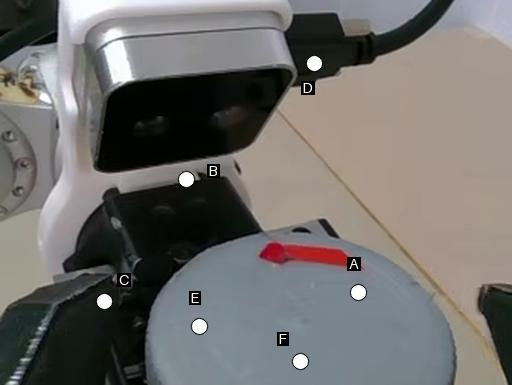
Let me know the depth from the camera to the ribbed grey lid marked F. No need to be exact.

Approx. 0.08 m

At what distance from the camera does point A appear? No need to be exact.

Approx. 0.10 m

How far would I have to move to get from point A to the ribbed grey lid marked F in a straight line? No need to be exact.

Approx. 0.02 m

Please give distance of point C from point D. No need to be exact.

Approx. 0.08 m

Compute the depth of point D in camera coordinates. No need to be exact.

Approx. 0.15 m

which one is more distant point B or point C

Point B

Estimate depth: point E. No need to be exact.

Approx. 0.09 m

